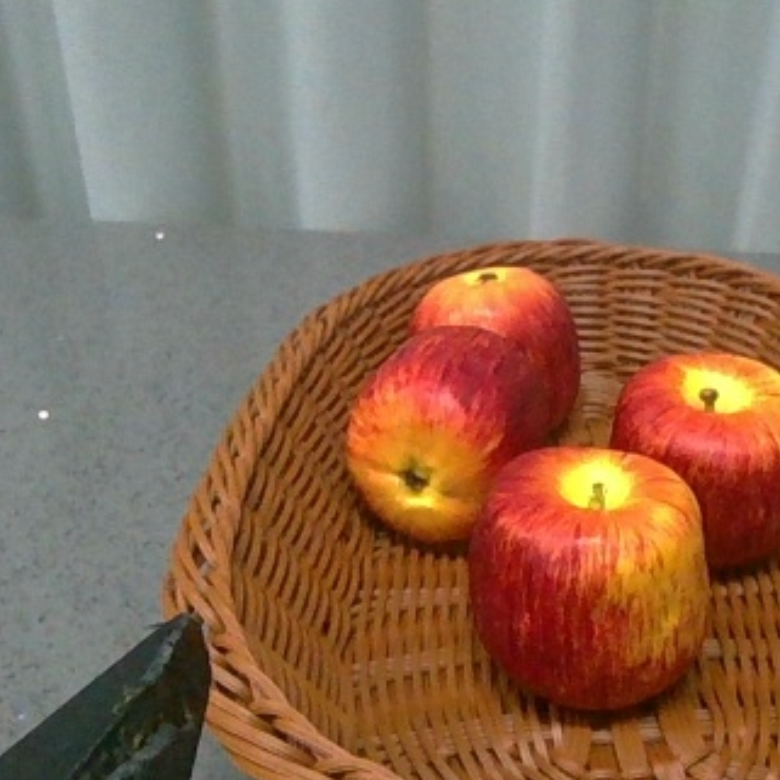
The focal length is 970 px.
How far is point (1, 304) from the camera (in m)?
0.544
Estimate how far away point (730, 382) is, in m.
0.327
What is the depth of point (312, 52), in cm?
61.5
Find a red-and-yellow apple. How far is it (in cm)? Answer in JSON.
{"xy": [455, 402], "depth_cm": 30.9}
